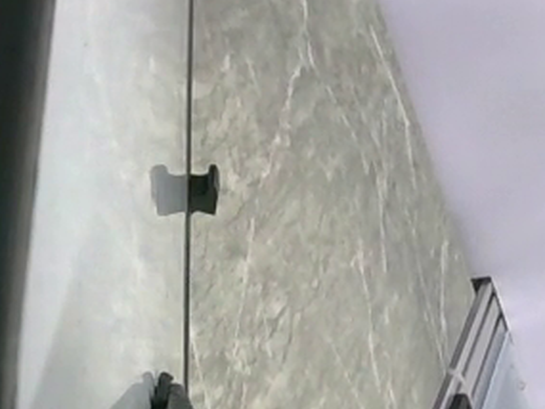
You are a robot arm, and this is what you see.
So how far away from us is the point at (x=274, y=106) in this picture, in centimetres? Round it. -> 53 centimetres
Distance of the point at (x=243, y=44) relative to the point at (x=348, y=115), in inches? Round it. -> 6 inches
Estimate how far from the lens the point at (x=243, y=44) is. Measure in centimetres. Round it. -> 51 centimetres
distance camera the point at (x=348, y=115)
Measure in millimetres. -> 634 millimetres
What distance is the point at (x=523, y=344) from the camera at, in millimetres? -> 902 millimetres
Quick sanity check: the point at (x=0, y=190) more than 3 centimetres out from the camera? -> yes
